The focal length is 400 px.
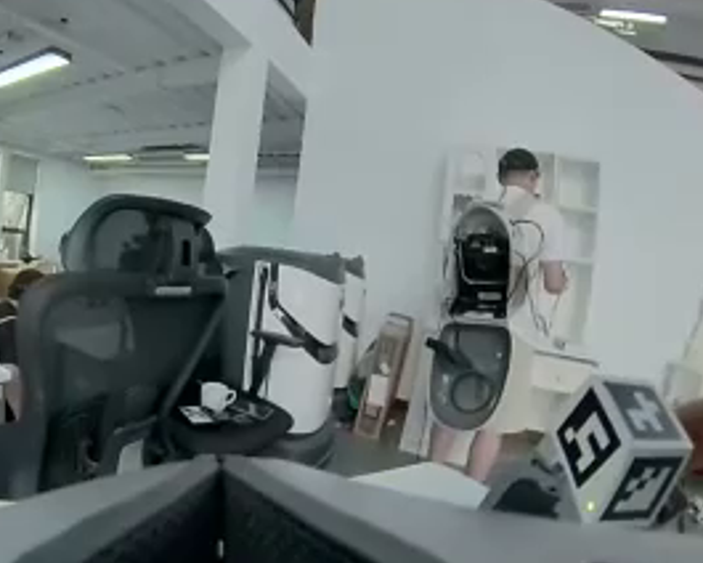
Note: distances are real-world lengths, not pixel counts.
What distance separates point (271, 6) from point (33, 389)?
108.78 inches

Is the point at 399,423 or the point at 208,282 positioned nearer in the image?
the point at 208,282

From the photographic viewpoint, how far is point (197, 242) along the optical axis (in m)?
0.720

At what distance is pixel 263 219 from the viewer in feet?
15.283

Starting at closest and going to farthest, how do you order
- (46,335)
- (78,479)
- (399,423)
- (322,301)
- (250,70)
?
(46,335) → (78,479) → (322,301) → (250,70) → (399,423)

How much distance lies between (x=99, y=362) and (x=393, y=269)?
2.362 metres

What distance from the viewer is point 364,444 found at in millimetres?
2449

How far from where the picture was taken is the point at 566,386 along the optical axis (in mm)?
2202

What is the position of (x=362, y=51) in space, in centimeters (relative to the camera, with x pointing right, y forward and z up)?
(16.9, 294.0, 177.0)

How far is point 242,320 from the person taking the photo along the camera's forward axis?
1794mm

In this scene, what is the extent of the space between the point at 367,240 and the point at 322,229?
1.159ft

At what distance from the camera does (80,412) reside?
25.73 inches

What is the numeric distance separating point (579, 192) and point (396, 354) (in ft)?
5.019

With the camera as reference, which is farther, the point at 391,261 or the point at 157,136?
the point at 157,136

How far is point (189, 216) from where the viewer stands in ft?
2.280

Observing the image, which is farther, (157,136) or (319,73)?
(157,136)

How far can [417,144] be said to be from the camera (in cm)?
282.5

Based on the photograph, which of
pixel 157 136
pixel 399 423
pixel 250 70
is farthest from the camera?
pixel 157 136

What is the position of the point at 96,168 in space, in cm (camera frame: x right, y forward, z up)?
(-312.4, 419.8, 145.2)

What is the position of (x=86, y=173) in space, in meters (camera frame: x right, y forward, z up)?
(-3.234, 4.120, 1.372)

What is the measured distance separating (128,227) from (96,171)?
4.692 meters

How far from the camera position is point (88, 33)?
2250 mm

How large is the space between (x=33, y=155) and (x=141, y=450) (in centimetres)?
485.3
